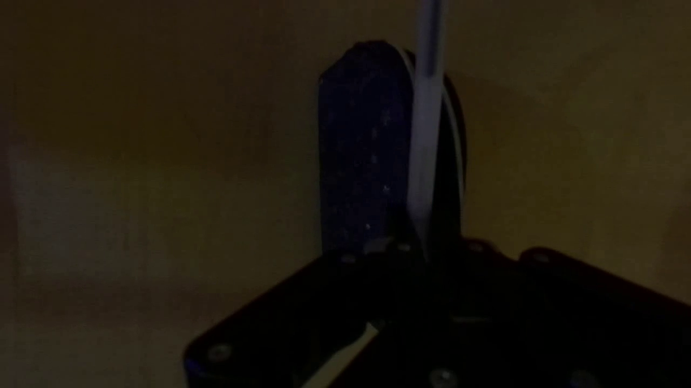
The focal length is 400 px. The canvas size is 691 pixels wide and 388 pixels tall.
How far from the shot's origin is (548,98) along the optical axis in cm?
34.8

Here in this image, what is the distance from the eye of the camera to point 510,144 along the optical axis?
34.6cm

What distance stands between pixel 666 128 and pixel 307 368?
454mm

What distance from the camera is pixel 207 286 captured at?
29.9cm

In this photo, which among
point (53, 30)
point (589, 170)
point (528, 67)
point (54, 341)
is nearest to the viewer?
point (53, 30)

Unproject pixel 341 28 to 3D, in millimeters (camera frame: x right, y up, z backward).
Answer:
(-4, 119, -283)

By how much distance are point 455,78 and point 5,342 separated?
0.376 metres

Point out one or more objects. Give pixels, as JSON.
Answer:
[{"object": "pale pen", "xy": [425, 139]}, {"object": "dark pouch", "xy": [361, 139]}]

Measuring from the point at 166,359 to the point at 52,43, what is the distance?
23.0 centimetres

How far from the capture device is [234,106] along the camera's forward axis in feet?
0.905

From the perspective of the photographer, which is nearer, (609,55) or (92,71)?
(92,71)

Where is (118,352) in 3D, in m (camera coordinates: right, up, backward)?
(-0.168, -0.116, -0.291)

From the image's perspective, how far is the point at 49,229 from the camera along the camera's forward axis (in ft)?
0.857

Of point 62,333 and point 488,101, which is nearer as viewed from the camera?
point 62,333

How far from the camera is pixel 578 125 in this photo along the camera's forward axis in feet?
1.193

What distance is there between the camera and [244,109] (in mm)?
278

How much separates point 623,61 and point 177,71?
1.247ft

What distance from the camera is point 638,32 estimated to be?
1.183ft
